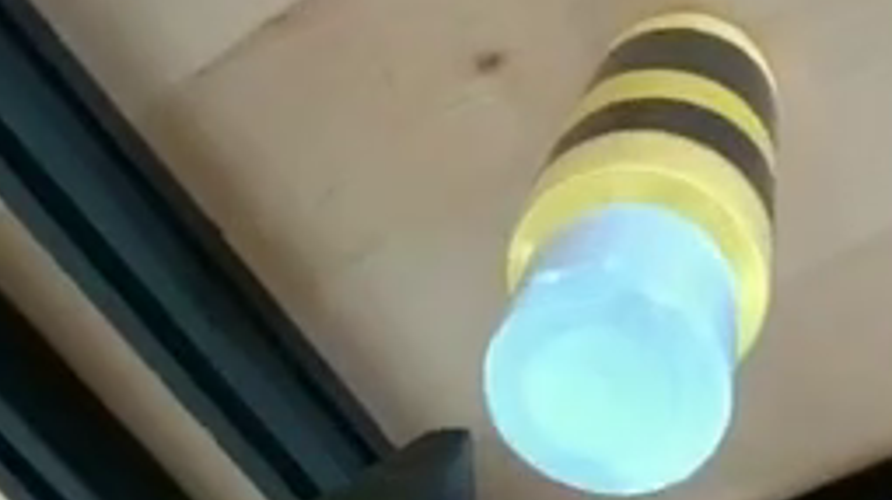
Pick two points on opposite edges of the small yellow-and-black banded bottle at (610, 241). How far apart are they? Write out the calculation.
Real span ≈ 3.2 cm
Edge pixels: (521, 212), (770, 293)
Apparent span = √((770 - 521)² + (293 - 212)²) = 262 px
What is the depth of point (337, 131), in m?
0.218
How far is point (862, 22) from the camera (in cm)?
19.6
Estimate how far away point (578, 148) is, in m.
0.145
